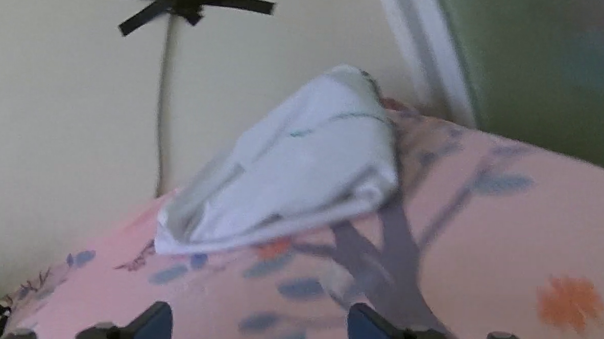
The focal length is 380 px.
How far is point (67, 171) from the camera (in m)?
0.481
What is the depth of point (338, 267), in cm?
22.7
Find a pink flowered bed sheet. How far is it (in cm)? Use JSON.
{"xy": [498, 235], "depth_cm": 18.0}
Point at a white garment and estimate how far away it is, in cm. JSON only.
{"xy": [316, 164], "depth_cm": 28.1}
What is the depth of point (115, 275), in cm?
40.2
